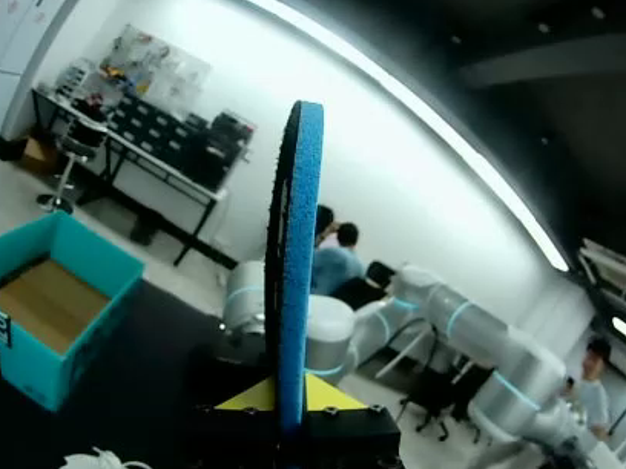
(1) Please report the distance between the lens and pixel (77, 43). A rough figure will do. Write numbers in words.
Solution: two hundred thirty-two centimetres
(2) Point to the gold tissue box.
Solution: no gold tissue box visible
(3) What's the camera's distance to pixel (129, 204)? A rough figure will do. Write numbers in words.
Solution: two hundred ninety-eight centimetres
